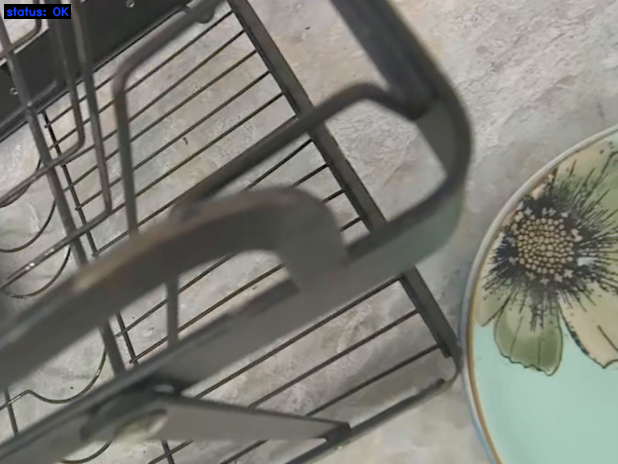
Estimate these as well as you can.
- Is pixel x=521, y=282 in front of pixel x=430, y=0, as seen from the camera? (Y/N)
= Y.
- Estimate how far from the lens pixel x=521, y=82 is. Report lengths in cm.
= 33.0
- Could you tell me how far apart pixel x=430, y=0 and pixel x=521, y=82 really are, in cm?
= 7.4
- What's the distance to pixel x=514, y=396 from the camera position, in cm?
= 25.9
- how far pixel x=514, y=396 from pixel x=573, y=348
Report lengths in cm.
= 3.1
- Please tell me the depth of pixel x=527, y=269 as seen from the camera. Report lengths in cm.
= 27.2
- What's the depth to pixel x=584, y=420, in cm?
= 25.7
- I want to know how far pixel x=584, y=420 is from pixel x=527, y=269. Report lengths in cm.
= 6.2
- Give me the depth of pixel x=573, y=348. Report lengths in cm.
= 26.3
